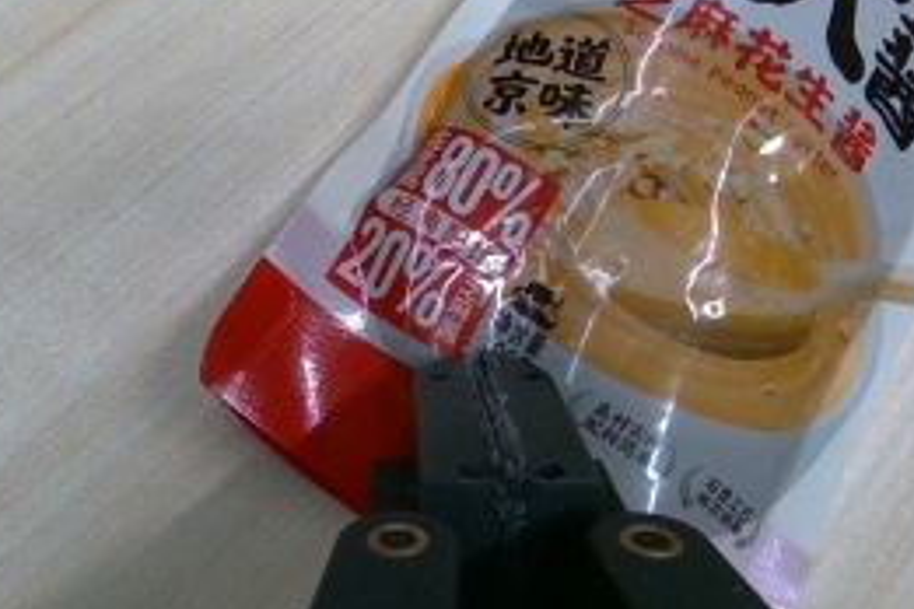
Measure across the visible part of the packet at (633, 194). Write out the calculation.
Physical size ~ 9.2 cm
Endpoints: (405, 87), (905, 322)
Apparent size = sqrt((905 - 405)**2 + (322 - 87)**2) = 552 px
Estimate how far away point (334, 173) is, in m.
0.11
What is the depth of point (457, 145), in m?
0.11
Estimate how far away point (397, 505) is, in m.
0.08
